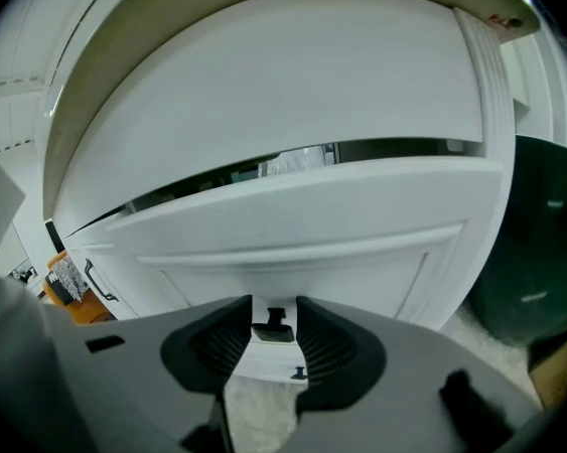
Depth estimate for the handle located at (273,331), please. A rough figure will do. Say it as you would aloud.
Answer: Eleven centimetres.
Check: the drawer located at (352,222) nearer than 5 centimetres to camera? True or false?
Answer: False.
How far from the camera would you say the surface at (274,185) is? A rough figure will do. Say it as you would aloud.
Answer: Eight centimetres.
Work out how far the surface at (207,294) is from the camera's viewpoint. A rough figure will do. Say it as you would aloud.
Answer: Twelve centimetres.
